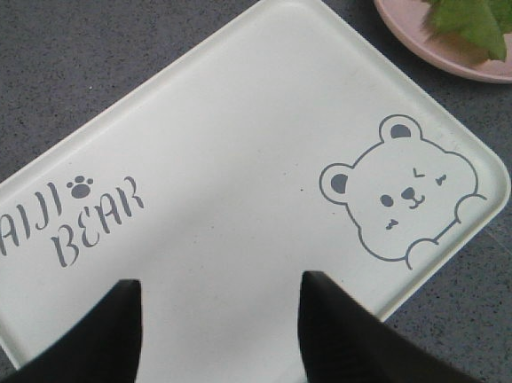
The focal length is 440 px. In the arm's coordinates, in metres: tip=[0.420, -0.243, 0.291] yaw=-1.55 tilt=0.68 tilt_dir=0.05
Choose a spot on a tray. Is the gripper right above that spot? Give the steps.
Tray: at (279, 154)
Spot straight below the gripper: (217, 321)
Error right in the image ≈ 0.051 m
Error up in the image ≈ 0.132 m
Image right, in the arm's axes = (cos(yaw), sin(yaw)) = (cos(-1.55), sin(-1.55)) = (0.021, -1.000)
Image up, in the arm's axes = (-sin(yaw), cos(yaw)) = (1.000, 0.021)
Move = error right × image right + error up × image up = 0.051 × (0.021, -1.000) + 0.132 × (1.000, 0.021) = (0.133, -0.048) m
New position = tip + move = (0.420, -0.243) + (0.133, -0.048) = (0.553, -0.291) m
Distance to move = √(0.133² + (-0.048)²) = 0.141 m
Lined up (within 0.02 m)? 0.141 ≥ 0.02, so no
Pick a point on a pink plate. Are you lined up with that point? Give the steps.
Pink plate: at (452, 53)
Spot straight below the gripper: (217, 321)
Error right in the image ≈ 0.200 m
Error up in the image ≈ 0.223 m
Image right, in the arm's axes = (cos(yaw), sin(yaw)) = (cos(-1.55), sin(-1.55)) = (0.021, -1.000)
Image up, in the arm's axes = (-sin(yaw), cos(yaw)) = (1.000, 0.021)
Move = error right × image right + error up × image up = 0.200 × (0.021, -1.000) + 0.223 × (1.000, 0.021) = (0.227, -0.195) m
New position = tip + move = (0.420, -0.243) + (0.227, -0.195) = (0.647, -0.438) m
Distance to move = √(0.227² + (-0.195)²) = 0.299 m
Lined up (within 0.02 m)? 0.299 ≥ 0.02, so no
